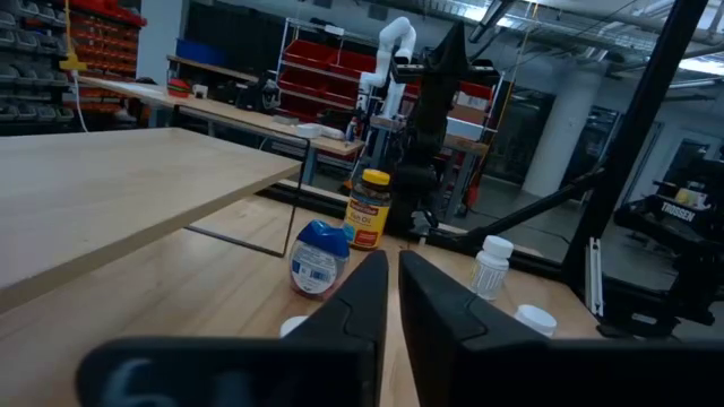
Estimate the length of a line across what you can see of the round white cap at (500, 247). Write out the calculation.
Physical size ≈ 4.1 cm
Endpoints: (485, 242), (511, 251)
Size in the image = √((511 - 485)² + (251 - 242)²) = 28 px
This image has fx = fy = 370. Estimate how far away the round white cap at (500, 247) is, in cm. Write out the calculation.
Distance from the camera = focal length × physical size / size in the image = 370 × 4.1 / 28 = 54.2 cm
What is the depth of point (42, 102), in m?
3.684
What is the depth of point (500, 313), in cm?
6.8
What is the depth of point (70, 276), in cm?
17.1
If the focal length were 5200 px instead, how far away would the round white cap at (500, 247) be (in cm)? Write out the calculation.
Distance from the camera = focal length × physical size / size in the image = 5200 × 4.1 / 28 = 761.4 cm
